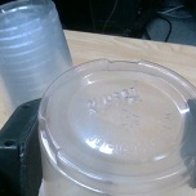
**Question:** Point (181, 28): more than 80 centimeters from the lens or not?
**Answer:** yep

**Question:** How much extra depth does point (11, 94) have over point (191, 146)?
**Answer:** 10.4 centimeters

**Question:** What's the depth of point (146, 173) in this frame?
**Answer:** 7.0 centimeters

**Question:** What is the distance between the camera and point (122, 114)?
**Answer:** 8.5 centimeters

